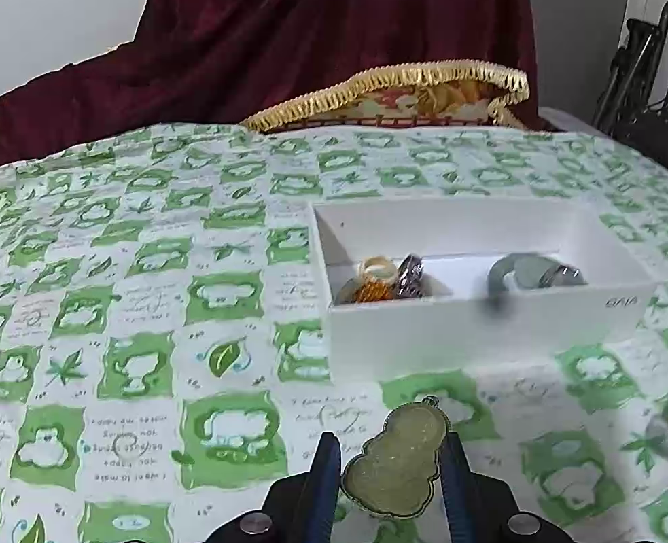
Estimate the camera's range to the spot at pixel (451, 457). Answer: Approximately 10.0 cm
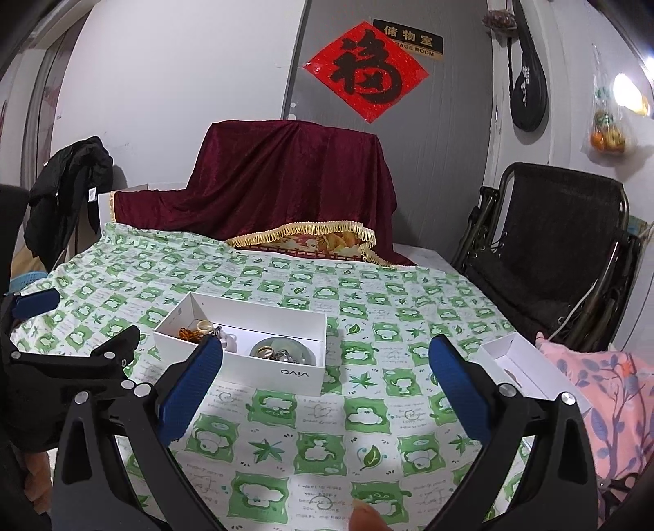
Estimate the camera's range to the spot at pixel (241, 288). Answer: Approximately 40.3 cm
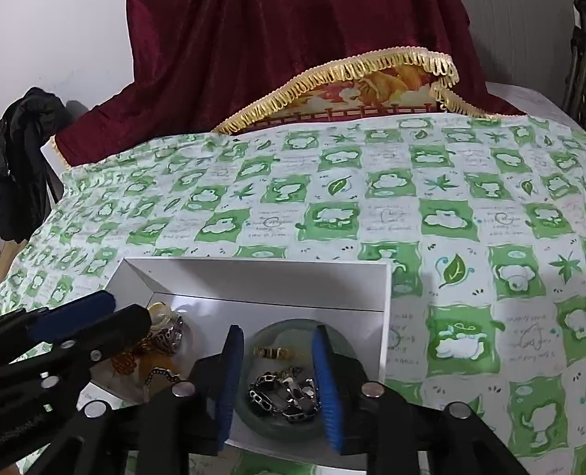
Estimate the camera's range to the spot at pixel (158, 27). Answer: Approximately 29.3 cm
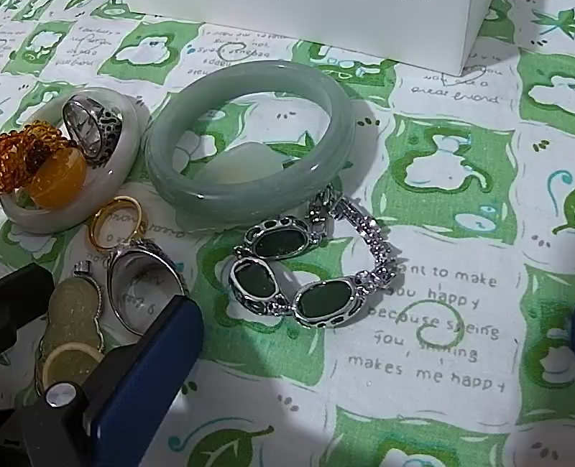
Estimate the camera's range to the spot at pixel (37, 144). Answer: Approximately 15.0 cm
